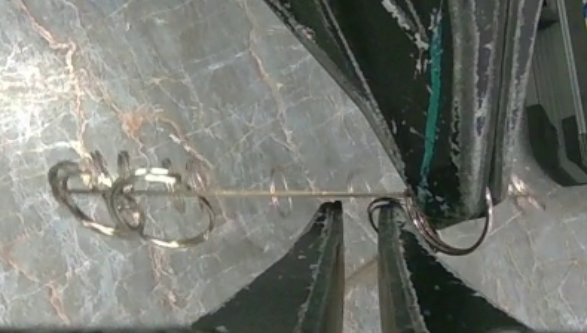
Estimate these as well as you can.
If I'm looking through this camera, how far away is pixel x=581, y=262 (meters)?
0.379m
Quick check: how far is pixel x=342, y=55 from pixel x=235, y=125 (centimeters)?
21.2cm
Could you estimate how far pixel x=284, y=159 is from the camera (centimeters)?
33.9cm
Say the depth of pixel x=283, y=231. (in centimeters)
33.5cm
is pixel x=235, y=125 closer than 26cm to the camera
no
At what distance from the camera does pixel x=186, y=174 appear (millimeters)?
326mm
